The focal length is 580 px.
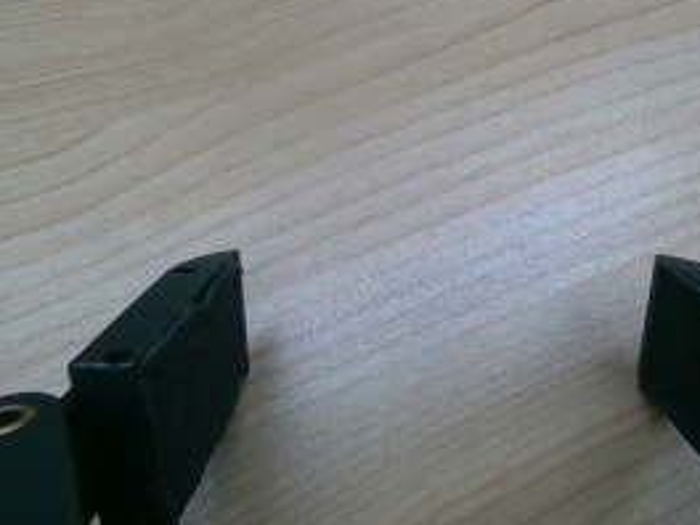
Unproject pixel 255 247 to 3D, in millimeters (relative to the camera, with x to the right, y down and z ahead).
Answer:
(-19, -3, 117)

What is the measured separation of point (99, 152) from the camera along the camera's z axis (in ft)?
0.431

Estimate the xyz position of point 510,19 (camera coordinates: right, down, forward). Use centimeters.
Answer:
(4.2, -6.4, 14.7)

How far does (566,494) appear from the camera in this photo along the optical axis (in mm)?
91

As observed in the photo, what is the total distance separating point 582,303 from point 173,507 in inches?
3.09

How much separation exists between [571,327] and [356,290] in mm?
41

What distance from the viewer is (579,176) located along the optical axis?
12.2 centimetres

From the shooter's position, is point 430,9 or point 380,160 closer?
point 380,160

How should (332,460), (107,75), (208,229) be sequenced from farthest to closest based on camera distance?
(107,75) > (208,229) > (332,460)

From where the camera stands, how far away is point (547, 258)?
112 millimetres

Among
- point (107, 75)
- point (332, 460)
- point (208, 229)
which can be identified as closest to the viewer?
point (332, 460)

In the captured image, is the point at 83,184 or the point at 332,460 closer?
the point at 332,460

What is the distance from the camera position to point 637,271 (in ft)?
0.360

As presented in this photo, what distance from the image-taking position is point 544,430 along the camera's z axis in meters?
0.097

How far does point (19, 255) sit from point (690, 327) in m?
0.122

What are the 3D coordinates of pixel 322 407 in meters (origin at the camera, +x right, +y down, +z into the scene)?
(-0.005, 0.025, 0.101)

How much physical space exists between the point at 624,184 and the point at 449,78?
48 mm

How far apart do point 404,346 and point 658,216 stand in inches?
2.39

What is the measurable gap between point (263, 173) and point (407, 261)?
0.038m

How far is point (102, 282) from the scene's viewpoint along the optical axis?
0.115 metres

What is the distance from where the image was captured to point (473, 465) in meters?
0.095

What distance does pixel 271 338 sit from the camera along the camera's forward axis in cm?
10.8
